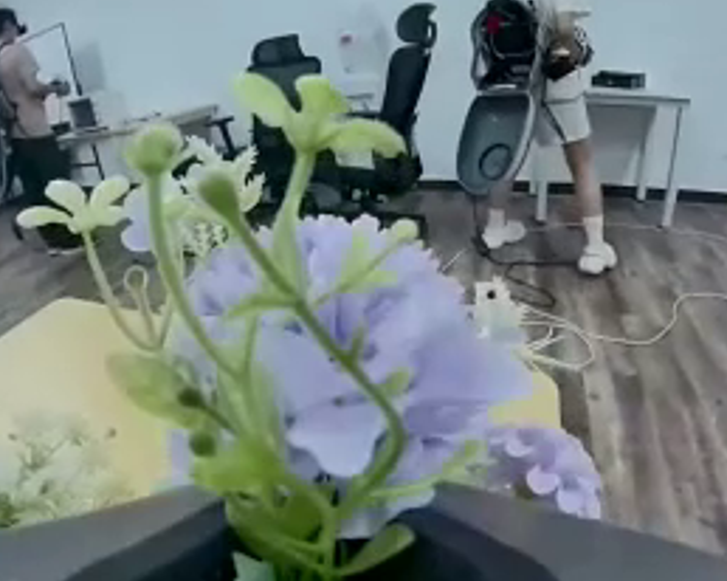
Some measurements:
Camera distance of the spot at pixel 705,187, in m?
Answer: Roughly 2.705 meters
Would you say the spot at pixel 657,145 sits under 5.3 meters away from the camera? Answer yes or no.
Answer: Yes
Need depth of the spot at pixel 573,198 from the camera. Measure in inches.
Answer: Roughly 113.4 inches
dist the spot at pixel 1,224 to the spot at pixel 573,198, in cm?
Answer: Roughly 539.4 centimeters
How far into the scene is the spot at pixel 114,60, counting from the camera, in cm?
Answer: Roughly 335.1 centimeters
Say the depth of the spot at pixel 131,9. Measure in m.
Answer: Roughly 3.063 meters
